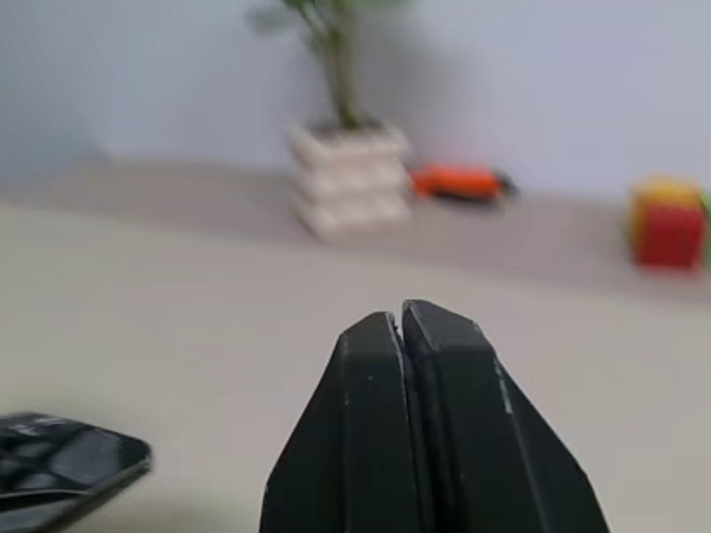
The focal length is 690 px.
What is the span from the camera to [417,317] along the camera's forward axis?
85mm

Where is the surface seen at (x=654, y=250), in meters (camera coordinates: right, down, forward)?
(0.205, -0.011, 0.473)

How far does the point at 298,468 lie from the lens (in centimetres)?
6.7

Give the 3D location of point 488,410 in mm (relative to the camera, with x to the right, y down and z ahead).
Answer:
(13, 14, 68)

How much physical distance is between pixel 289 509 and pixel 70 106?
0.871 meters

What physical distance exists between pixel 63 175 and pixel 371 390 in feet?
2.578

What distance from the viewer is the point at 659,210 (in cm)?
47.4

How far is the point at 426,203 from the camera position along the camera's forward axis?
636 mm

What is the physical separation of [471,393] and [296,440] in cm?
1.9

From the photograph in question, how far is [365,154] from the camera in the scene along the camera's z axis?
1.816 feet

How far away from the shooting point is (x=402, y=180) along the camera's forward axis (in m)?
0.573

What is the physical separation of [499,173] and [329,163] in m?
0.188

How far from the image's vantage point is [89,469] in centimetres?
15.9

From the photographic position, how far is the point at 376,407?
0.070 m

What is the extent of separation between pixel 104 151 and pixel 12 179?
0.560 feet

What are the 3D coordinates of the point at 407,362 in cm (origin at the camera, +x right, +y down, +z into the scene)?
(0.6, 1.1, 7.9)

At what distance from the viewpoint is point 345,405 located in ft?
0.232
